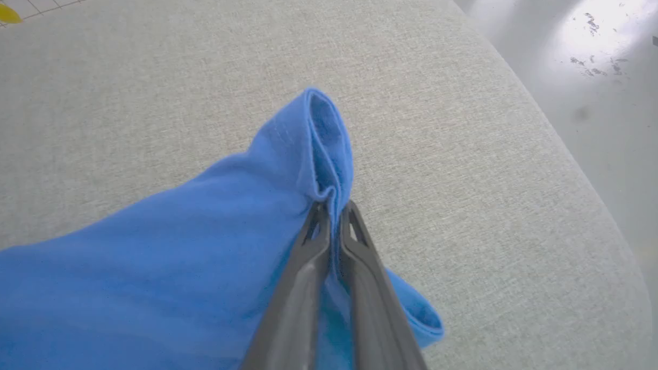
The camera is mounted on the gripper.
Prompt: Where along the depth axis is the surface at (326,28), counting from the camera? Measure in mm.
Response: Roughly 229 mm.

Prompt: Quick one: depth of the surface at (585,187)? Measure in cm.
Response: Roughly 18.1 cm.

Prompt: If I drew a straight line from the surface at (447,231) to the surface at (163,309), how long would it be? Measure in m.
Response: Roughly 0.161 m.

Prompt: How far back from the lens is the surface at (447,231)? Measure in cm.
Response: Roughly 16.4 cm.

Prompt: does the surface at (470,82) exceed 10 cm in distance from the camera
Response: Yes.

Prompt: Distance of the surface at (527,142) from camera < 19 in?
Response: Yes.

